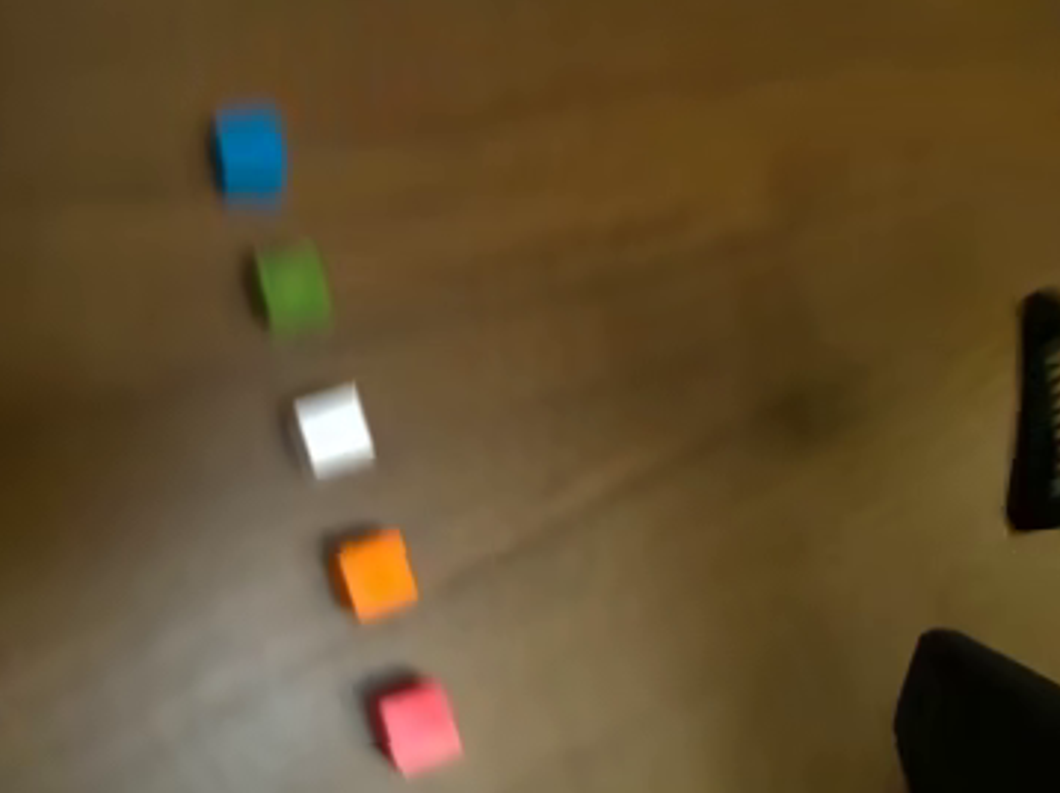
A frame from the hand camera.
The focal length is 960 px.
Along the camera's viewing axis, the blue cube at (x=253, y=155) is 41 centimetres out.
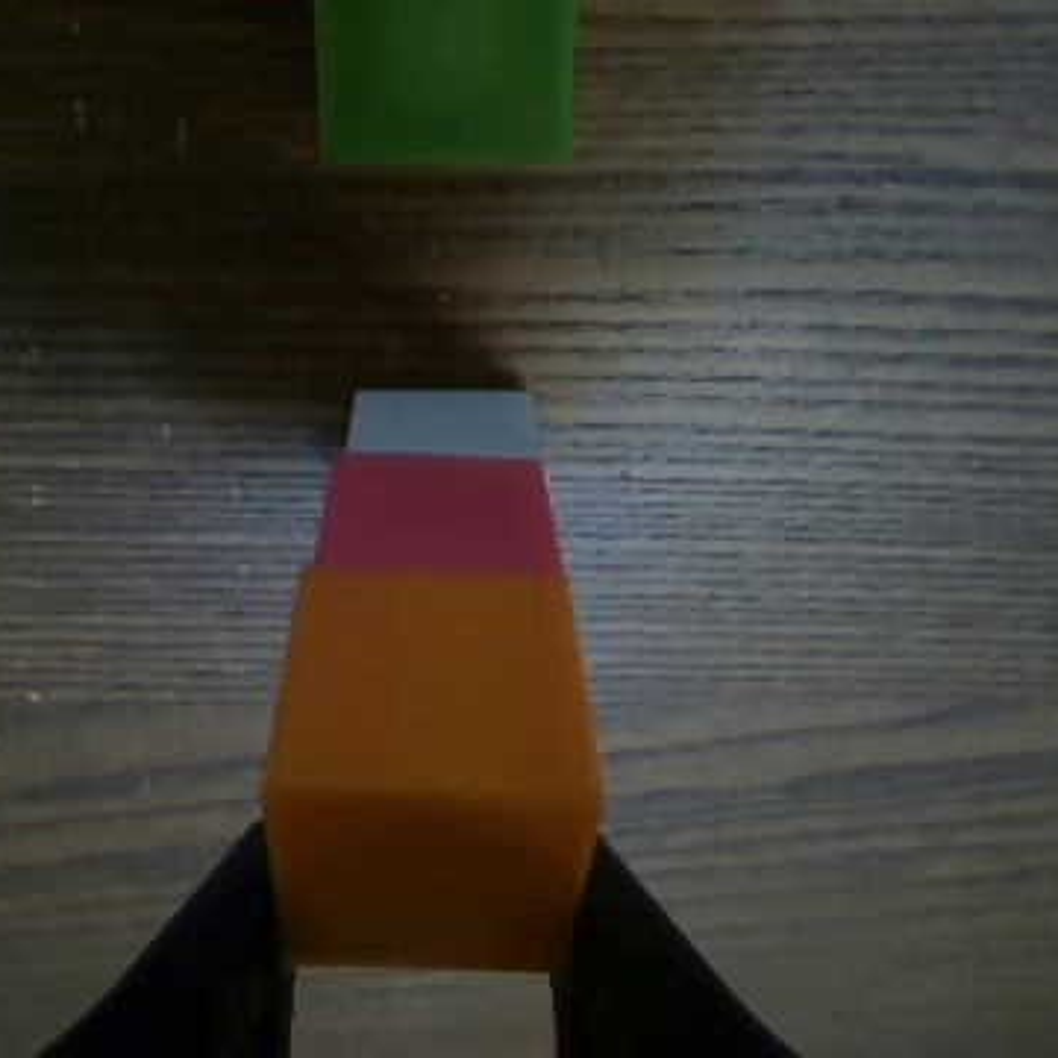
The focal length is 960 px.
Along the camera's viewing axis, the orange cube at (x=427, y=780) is 7 centimetres out.
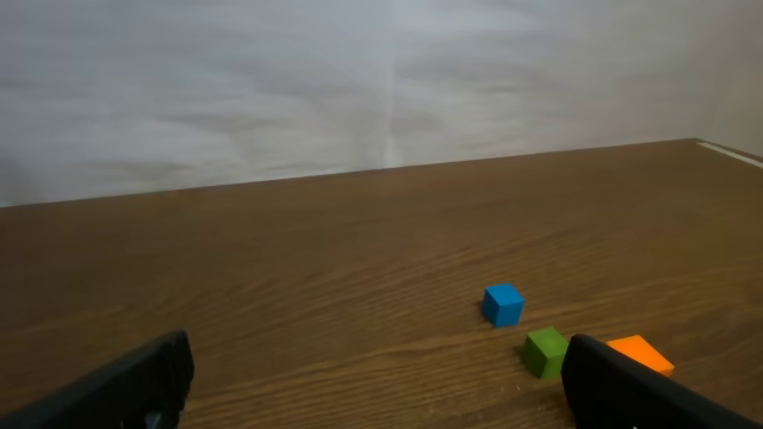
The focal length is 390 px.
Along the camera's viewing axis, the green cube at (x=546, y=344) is 31 centimetres out.
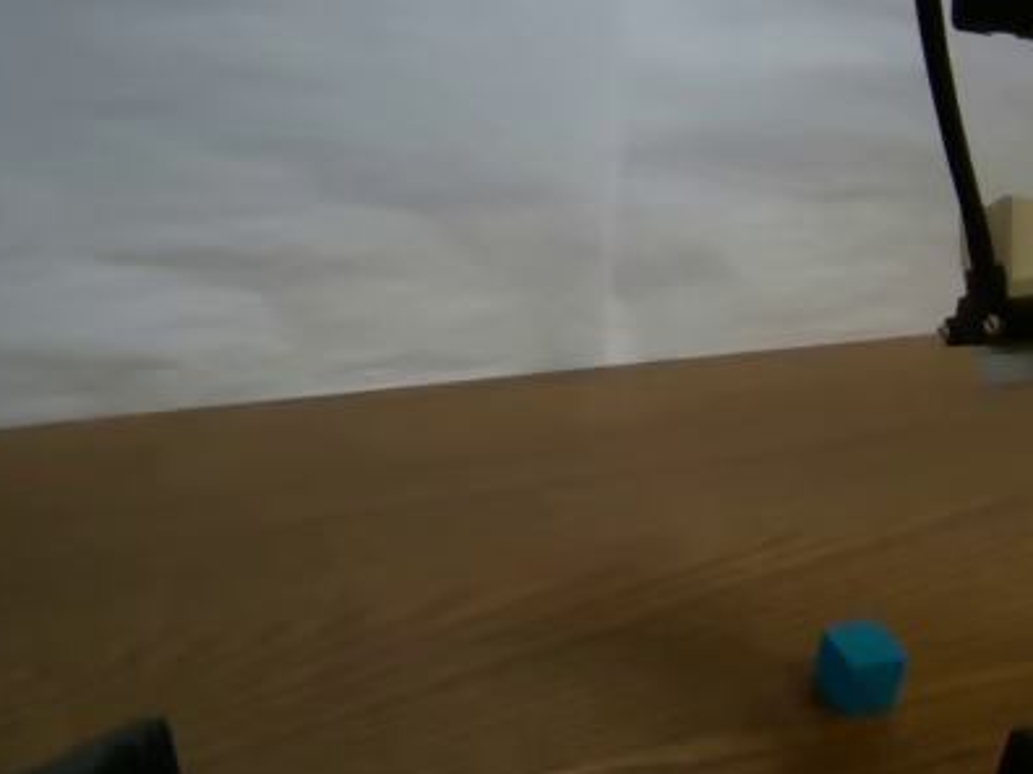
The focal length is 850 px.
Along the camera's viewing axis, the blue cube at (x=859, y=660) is 35 centimetres out.
